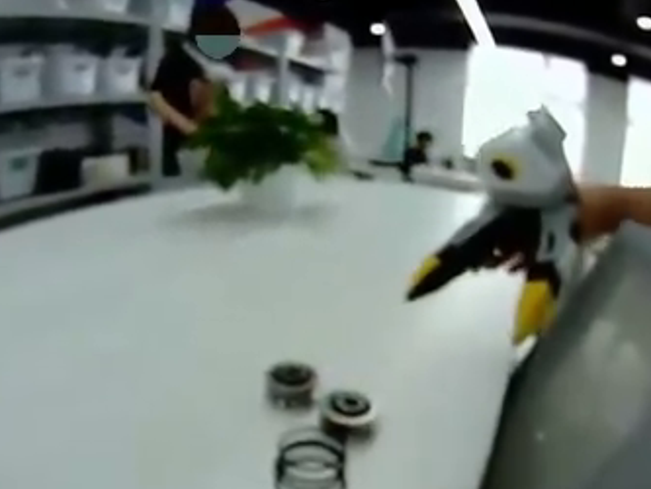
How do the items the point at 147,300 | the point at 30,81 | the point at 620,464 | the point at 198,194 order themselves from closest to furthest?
1. the point at 620,464
2. the point at 147,300
3. the point at 198,194
4. the point at 30,81

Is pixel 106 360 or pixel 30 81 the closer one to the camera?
pixel 106 360

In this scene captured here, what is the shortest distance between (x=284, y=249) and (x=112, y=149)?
2.558 meters

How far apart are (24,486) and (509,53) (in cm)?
574.9

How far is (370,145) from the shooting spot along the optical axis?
528.9 cm

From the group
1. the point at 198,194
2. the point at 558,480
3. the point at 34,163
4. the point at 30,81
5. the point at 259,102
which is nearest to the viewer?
the point at 558,480

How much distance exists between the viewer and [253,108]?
936mm

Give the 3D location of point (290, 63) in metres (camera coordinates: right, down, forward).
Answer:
(-0.291, -1.818, 3.870)

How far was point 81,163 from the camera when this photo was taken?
2.168 meters

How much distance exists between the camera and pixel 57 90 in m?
1.827

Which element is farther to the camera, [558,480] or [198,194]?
[198,194]

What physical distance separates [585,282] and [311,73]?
4.294 metres

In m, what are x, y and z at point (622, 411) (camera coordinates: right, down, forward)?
(0.204, 0.094, 0.211)

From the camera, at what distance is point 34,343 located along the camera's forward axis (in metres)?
0.353

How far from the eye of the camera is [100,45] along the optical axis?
92.61 inches

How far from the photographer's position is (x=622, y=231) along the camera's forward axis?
32.6 cm

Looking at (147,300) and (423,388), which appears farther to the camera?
(147,300)

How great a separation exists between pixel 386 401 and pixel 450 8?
16.785ft

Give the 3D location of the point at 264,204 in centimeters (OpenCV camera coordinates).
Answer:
(-14.1, -9.8, 98.8)

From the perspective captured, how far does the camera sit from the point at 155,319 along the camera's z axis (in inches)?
16.77

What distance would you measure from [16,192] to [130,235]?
1.710m

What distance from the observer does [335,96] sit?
4.669 metres

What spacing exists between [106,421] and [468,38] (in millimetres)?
5766
